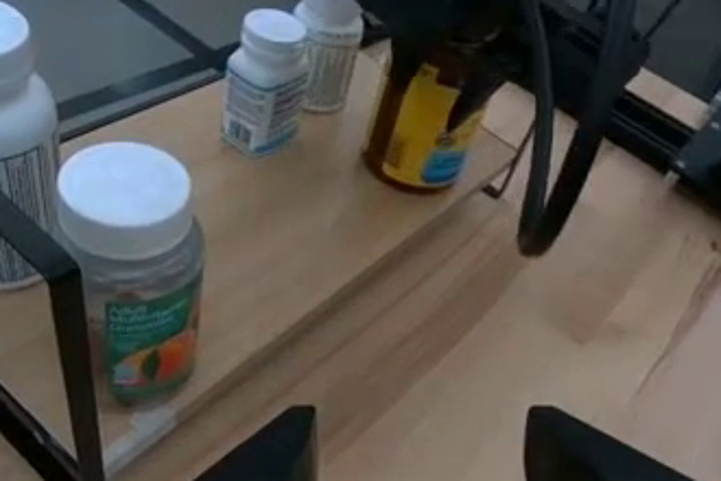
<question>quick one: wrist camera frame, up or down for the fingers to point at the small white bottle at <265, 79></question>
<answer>Up.</answer>
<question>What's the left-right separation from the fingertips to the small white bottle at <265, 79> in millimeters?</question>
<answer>73 mm to the left.</answer>
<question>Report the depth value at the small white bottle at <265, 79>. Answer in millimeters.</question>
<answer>Roughly 441 mm.</answer>
